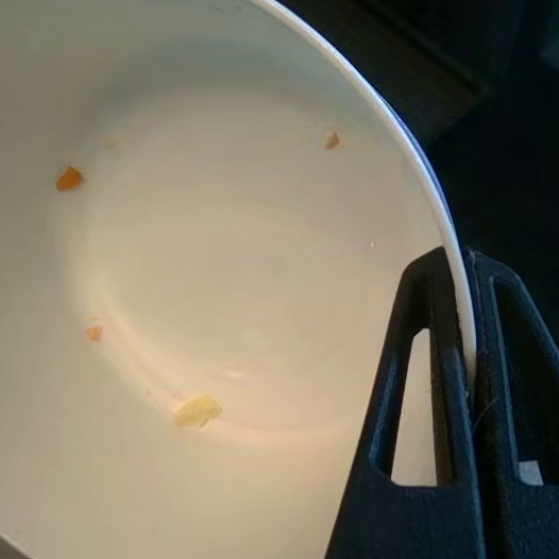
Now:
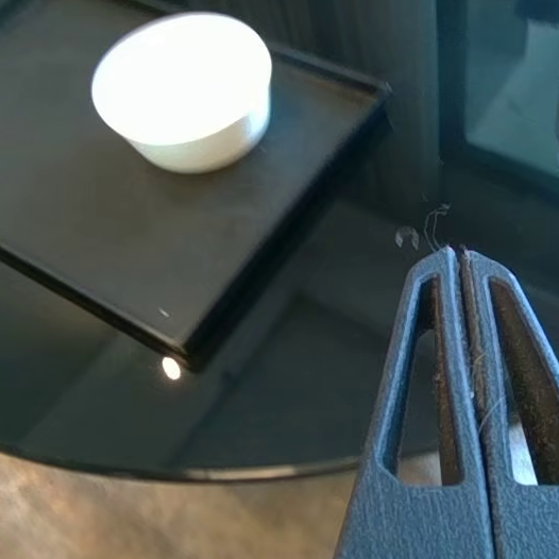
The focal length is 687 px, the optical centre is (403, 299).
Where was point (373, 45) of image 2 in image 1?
[482, 28]
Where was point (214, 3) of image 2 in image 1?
out of view
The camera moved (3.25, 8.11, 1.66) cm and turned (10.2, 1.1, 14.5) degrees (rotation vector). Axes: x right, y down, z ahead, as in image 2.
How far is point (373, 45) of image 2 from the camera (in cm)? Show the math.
Same point in image 1: (482, 28)
Lens distortion: small
Corrected for the turn = (482, 28) rotated by (-10.2, -1.1, -14.5) degrees = (413, 152)
Parallax in y = 152 - 45 = 107 px
Pixels from centre = 152 - 299 = -147 px
Depth = (focal length * move down - pixels from centre * move ahead) / parallax = (687 * 8.11 - (-147) * 1.66) / 107 = (5571.57 - (-244.02)) / 107 = 5815.59 / 107 = 54.4 cm
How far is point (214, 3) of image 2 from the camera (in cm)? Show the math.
Same point in image 1: out of view, so can't triangulate
Depth by eye ~ 58.8 cm
